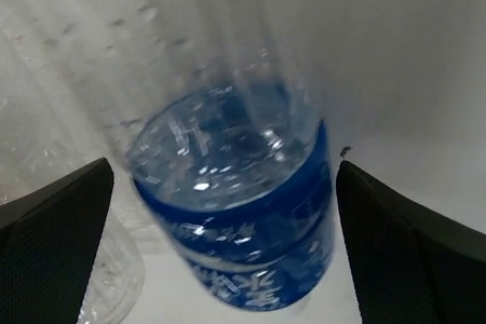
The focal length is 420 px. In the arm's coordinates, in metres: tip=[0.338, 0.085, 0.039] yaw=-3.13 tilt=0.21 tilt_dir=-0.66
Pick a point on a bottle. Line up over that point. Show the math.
Bottle: at (170, 4)
Going straight down, the gripper lands at: (223, 166)
Offset right in the picture: about -0.022 m
Offset up in the picture: about 0.047 m
Picture right, in the arm's axes = (cos(yaw), sin(yaw)) = (cos(-3.13), sin(-3.13)) = (-1.000, -0.012)
Picture up, in the arm's axes = (-sin(yaw), cos(yaw)) = (0.012, -1.000)
Move = offset right * picture right + offset up * picture up = -0.022 * (-1.000, -0.012) + 0.047 * (0.012, -1.000) = (0.023, -0.047) m
New position = tip + move = (0.338, 0.085) + (0.023, -0.047) = (0.361, 0.038) m
Distance to move = sqrt(0.023^2 + (-0.047)^2) = 0.052 m
Lined up before moving (within 0.02 m)? 0.052 >= 0.02, so no
